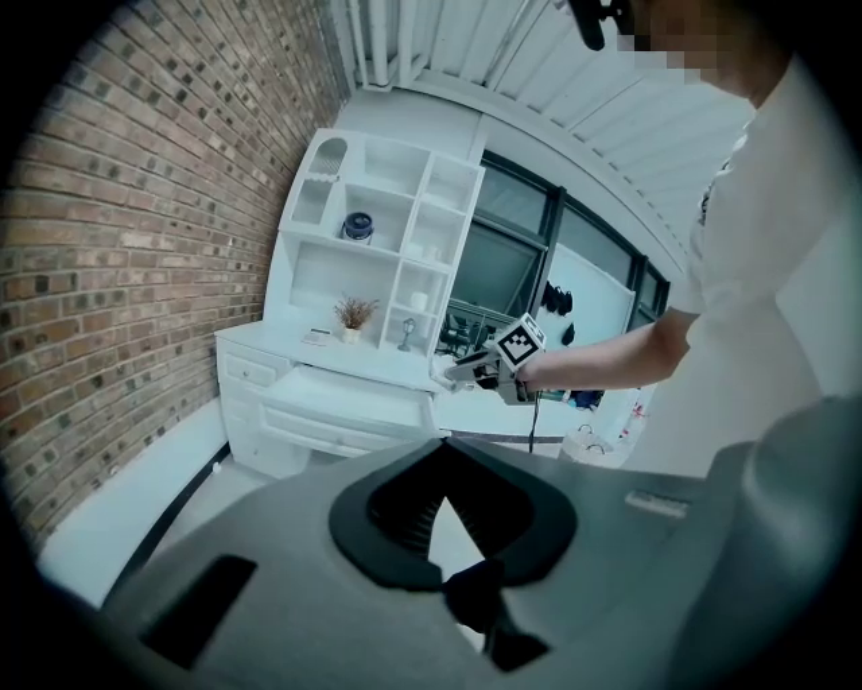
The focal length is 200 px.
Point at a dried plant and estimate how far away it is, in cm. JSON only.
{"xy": [354, 313], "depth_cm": 100.3}
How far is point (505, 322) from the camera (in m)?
1.81
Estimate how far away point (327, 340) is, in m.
0.95
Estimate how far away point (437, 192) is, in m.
1.14
